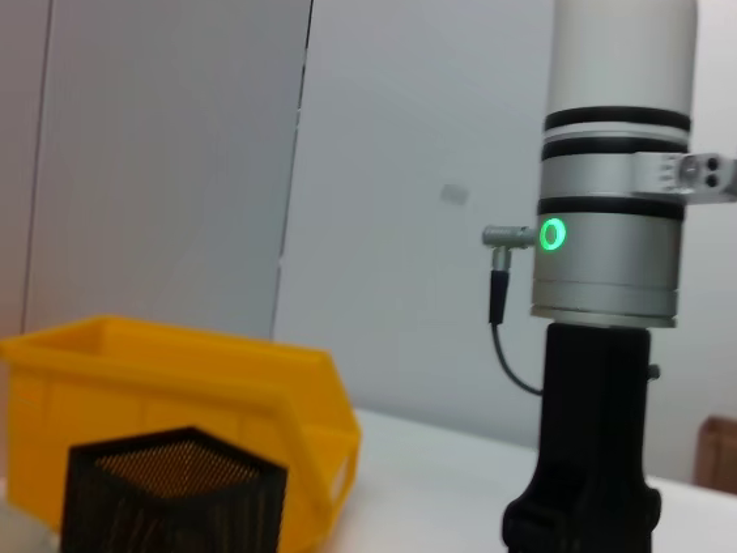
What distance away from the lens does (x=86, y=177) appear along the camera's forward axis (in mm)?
612

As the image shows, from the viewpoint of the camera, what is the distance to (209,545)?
1.088ft

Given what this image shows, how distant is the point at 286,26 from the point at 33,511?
56.9 cm

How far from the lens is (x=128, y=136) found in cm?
65.2

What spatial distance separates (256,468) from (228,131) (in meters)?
0.48

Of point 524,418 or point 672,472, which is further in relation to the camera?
point 672,472

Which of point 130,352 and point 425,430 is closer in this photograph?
point 130,352

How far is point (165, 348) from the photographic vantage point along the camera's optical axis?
0.60 meters

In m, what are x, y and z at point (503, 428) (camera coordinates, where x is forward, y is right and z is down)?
(0.868, 0.148, 0.166)

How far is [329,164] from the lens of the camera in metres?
0.91

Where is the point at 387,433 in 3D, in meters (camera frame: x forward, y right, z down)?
(0.811, 0.019, 0.161)

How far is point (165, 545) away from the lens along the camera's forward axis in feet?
1.03

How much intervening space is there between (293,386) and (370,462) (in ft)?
0.55

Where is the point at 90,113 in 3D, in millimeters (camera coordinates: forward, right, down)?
(607, -209, -123)

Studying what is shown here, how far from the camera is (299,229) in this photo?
0.93 m

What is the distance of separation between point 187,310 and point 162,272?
0.06 metres

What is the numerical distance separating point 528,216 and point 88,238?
453 millimetres

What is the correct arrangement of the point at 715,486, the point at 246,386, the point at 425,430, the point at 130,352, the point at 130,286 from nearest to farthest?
the point at 246,386 → the point at 130,352 → the point at 130,286 → the point at 425,430 → the point at 715,486

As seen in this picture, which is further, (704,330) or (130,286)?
(704,330)

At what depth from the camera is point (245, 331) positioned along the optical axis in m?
0.88

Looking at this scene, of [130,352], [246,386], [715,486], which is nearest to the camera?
[246,386]

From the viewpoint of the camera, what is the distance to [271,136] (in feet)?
2.85

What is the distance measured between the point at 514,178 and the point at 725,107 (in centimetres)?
174.7
